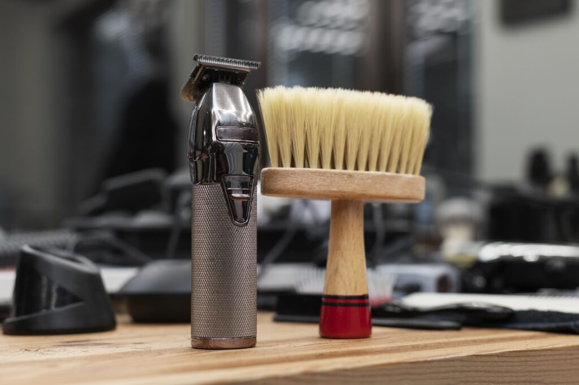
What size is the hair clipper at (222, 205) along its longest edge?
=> 6.6 inches.
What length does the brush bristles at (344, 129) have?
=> 3.9 inches.
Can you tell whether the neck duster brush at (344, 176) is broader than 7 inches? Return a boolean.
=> False
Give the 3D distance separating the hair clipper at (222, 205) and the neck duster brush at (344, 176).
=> 3.3 inches.
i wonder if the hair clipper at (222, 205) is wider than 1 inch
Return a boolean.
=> True
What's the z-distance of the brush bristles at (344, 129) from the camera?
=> 26.5 inches.
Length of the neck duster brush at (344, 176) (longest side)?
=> 6.0 inches.
